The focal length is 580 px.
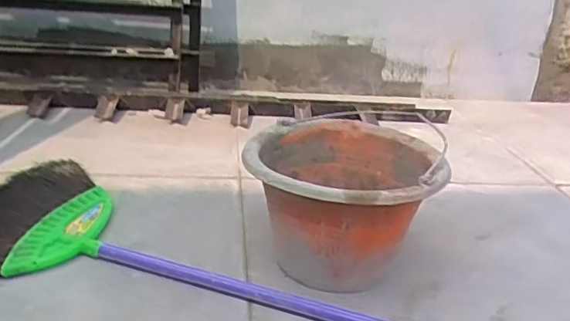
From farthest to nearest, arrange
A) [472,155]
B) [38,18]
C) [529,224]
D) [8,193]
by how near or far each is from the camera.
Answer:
[38,18] → [472,155] → [529,224] → [8,193]

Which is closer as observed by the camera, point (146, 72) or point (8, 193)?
point (8, 193)

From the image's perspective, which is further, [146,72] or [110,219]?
[146,72]

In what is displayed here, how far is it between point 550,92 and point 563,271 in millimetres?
1023

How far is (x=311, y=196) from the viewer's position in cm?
62.7

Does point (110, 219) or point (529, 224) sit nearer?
point (110, 219)

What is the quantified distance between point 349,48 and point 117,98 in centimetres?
59.3

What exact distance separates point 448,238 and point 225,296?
1.187ft

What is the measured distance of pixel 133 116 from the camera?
1.263 metres

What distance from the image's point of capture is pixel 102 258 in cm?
74.5

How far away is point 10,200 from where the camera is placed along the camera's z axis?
0.810 metres

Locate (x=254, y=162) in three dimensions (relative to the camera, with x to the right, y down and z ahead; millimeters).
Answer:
(-36, 2, 682)

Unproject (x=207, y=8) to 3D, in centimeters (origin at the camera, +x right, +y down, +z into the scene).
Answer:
(-18.8, -36.7, 139.4)

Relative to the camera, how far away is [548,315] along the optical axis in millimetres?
715

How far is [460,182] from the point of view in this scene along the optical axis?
1.075 m

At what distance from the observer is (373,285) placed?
72.6 cm

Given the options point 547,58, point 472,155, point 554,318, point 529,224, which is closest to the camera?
point 554,318

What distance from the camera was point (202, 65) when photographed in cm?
146.0

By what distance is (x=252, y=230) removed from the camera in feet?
2.794

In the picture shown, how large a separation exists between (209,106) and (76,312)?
72.5cm

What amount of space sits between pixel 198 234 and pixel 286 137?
0.192m

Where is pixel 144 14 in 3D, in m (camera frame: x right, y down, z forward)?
(-0.322, -0.334, 1.318)

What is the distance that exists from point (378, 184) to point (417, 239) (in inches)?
3.97
